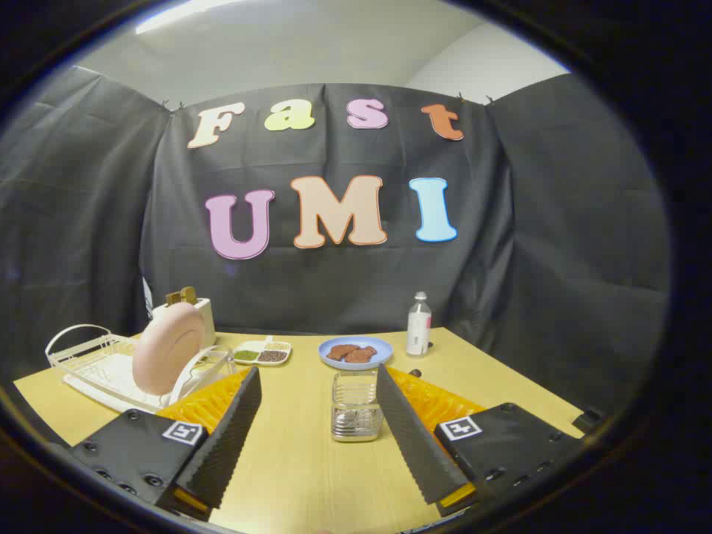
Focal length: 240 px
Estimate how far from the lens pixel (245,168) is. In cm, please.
I'd say 89.9cm.
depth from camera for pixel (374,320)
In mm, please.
Maybe 933mm.
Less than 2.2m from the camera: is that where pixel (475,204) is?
yes
